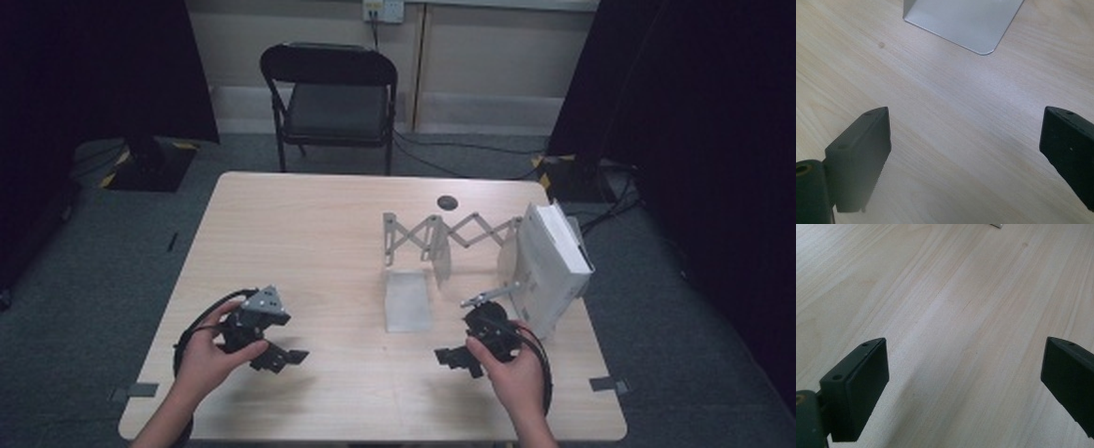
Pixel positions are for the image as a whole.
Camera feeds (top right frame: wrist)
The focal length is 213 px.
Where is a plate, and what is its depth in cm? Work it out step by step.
Location: (967, 14)
Edges: (908, 22), (1010, 22)
Size in pixels = 1010 - 908 = 102 px
Actual size ≈ 8.5 cm
Distance from the camera = focal length × actual size / size in pixels = 213 × 8.5 / 102 = 17.8 cm
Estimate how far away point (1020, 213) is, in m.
0.136
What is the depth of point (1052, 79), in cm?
15.0
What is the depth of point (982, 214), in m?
0.141
